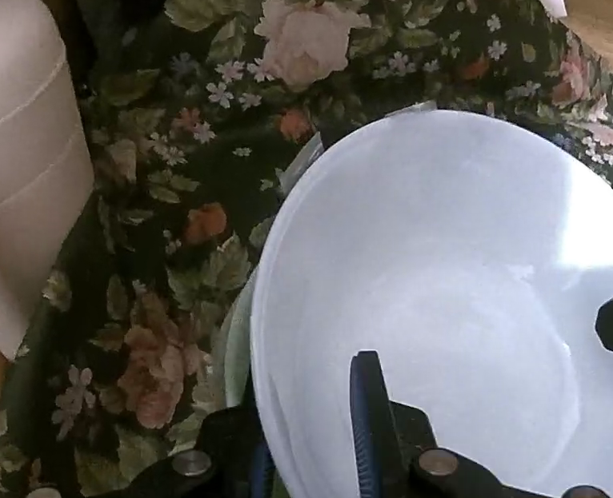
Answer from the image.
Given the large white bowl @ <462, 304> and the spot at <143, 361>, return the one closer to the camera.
The large white bowl @ <462, 304>.
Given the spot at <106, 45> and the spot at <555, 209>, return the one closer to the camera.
The spot at <555, 209>.
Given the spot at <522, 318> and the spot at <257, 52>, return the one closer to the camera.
The spot at <522, 318>.
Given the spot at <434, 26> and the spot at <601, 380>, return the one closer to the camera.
The spot at <601, 380>.
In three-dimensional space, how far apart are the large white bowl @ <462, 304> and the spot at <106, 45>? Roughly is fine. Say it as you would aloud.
Twenty-eight centimetres.
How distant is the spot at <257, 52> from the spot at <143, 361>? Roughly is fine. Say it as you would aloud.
Sixteen centimetres.
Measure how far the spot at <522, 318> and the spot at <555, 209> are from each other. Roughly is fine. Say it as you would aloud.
Four centimetres.
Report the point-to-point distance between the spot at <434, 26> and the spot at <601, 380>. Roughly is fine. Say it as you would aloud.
Twenty-one centimetres.
